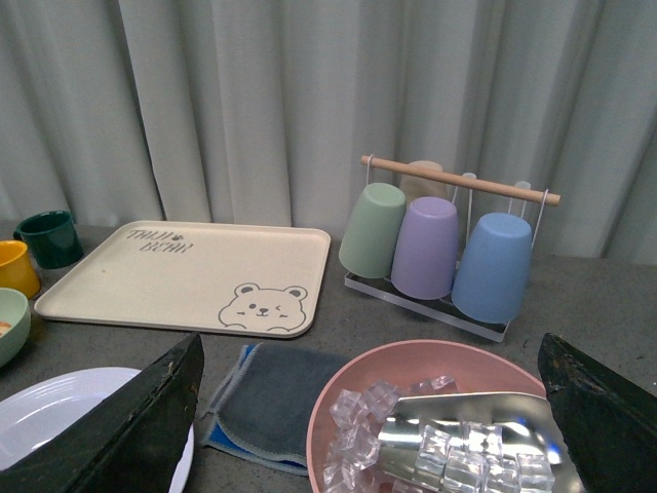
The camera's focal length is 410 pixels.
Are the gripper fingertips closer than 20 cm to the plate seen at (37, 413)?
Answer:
no
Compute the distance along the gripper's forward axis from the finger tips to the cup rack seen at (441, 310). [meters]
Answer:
0.342 m
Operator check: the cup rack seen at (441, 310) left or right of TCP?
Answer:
right
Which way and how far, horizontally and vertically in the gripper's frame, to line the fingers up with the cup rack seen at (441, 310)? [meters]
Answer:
0.136 m right; 0.259 m down
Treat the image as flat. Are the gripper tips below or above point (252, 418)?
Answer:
above
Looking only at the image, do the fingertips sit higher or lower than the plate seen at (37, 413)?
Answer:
higher
